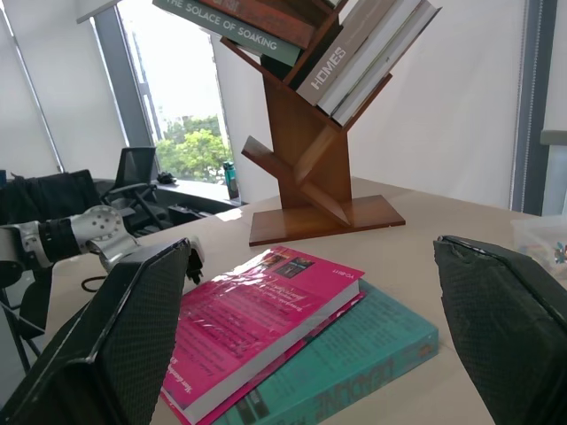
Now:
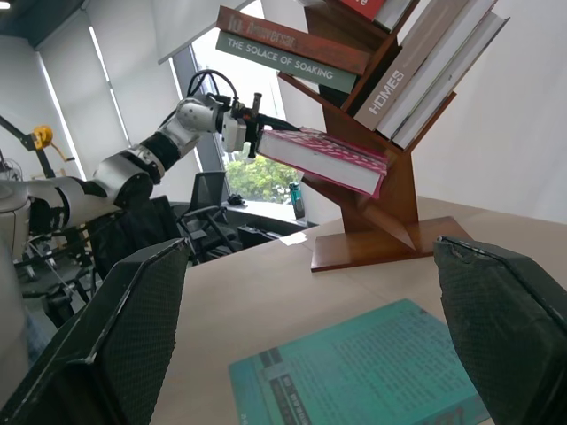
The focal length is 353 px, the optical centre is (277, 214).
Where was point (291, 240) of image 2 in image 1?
[228, 216]
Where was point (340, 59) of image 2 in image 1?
[285, 30]
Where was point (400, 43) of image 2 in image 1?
[341, 23]
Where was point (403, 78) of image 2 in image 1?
[345, 55]
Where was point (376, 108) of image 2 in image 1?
[318, 83]
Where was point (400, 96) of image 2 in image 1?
[340, 74]
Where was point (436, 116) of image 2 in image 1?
[373, 96]
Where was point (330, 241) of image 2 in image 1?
[268, 216]
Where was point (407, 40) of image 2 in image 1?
[348, 19]
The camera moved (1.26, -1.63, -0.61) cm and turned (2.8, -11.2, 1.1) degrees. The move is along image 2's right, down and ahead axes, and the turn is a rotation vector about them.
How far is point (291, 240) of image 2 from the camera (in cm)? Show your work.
Match in image 1: (228, 216)
Lens distortion: small
Without the rotation = (228, 216) rotated by (-2.8, 11.2, -1.1) degrees = (298, 234)
Parallax in x = 298 − 291 = 7 px, too small to triangulate
Estimated depth ≈ 82.1 cm
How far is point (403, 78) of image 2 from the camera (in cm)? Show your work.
Match in image 1: (345, 55)
Lens distortion: small
Without the rotation = (345, 55) rotated by (-2.8, 11.2, -1.1) degrees = (415, 65)
Parallax in y = 65 − 78 = -13 px
Pixels from centre = 65 − 214 = -149 px
Depth = (focal length × move down − pixels from centre × move ahead) / parallax = (353 × (-1.63) − (-149) × (-0.61)) / (-13) = (-575.39 − 90.89) / (-13) = -666.28 / (-13) = 51.3 cm
